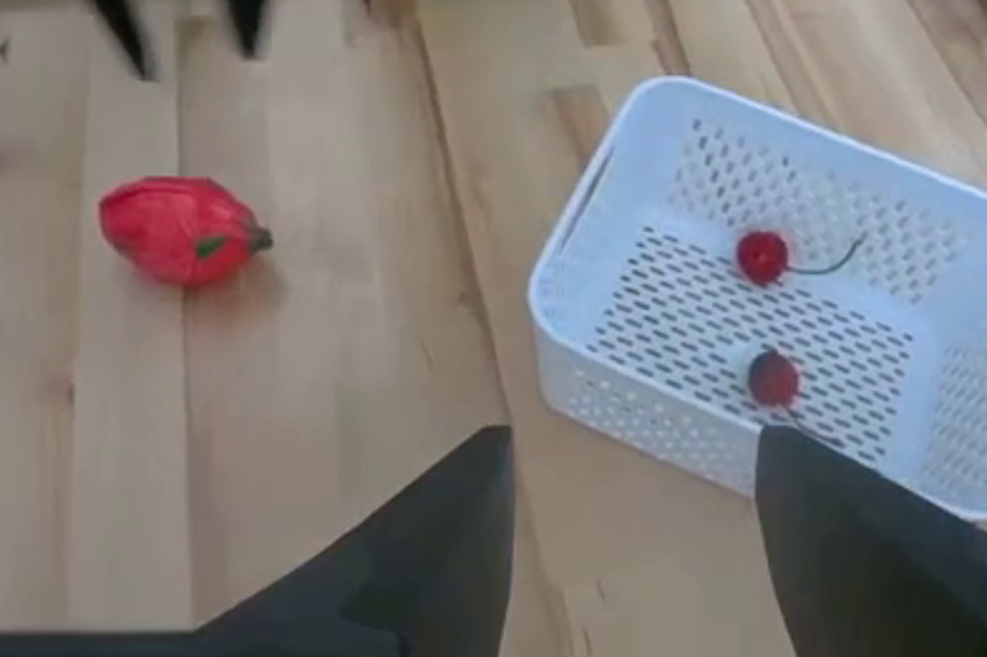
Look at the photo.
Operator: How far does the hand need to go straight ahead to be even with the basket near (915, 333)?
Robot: 28.1 cm.
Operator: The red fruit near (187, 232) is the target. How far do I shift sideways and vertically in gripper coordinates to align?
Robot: 17.8 cm left, 3.6 cm down.
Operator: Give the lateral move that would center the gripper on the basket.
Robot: 16.1 cm right.
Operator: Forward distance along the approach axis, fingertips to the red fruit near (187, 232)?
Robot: 24.8 cm.
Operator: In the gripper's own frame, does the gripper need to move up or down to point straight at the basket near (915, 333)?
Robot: Down.
